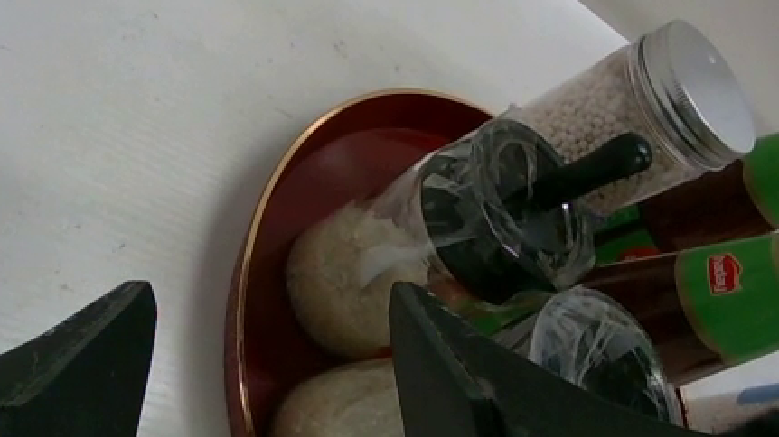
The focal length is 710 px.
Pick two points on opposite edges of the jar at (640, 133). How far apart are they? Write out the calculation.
Physical size ≈ 5.6 cm
Edge pixels: (600, 61), (671, 187)
Apparent size = √((671 - 600)² + (187 - 61)²) = 145 px
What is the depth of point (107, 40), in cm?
30.1
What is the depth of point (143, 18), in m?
0.32
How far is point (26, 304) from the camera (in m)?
0.24
